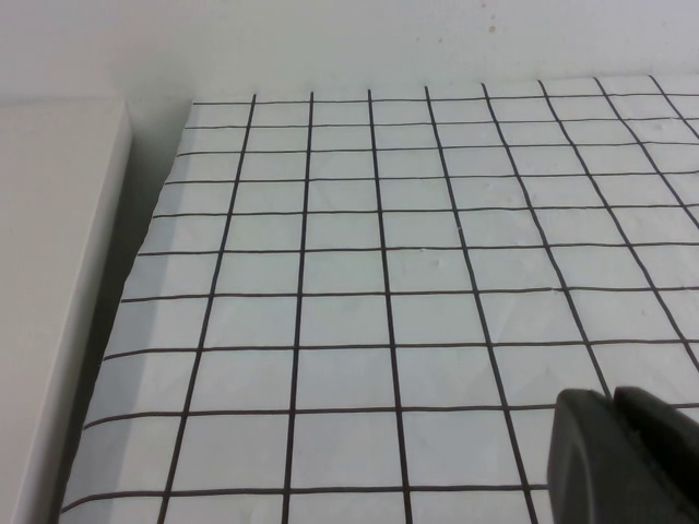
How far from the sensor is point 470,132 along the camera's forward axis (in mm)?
507

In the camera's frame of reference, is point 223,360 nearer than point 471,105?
Yes

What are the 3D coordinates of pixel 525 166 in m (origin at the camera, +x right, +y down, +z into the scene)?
(0.128, -0.074, 0.468)

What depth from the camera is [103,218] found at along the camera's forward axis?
17.62 inches

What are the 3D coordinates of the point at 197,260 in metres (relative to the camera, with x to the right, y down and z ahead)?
(-0.088, -0.006, 0.392)

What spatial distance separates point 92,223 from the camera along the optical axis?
16.81 inches

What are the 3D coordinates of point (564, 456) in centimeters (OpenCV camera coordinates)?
(3.5, 2.9, 10.5)

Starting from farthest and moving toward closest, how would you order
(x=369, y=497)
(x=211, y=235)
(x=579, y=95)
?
(x=579, y=95)
(x=211, y=235)
(x=369, y=497)

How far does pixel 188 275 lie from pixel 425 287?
0.447ft

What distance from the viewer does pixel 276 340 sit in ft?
1.115

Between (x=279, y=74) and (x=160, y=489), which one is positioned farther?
(x=279, y=74)

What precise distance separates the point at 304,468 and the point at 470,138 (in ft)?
1.011

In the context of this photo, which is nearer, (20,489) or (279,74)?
(20,489)

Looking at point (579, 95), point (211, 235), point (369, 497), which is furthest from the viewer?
point (579, 95)

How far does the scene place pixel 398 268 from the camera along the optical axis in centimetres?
38.4

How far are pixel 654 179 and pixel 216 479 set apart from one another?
0.350 meters

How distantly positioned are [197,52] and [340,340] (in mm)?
314

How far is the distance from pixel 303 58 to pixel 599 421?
50.0cm

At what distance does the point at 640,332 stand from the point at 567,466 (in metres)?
0.266

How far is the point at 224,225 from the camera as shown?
1.374ft

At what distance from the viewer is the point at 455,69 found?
0.565 meters

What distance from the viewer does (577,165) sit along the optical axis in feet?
1.536

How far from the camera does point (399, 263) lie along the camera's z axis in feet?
1.267
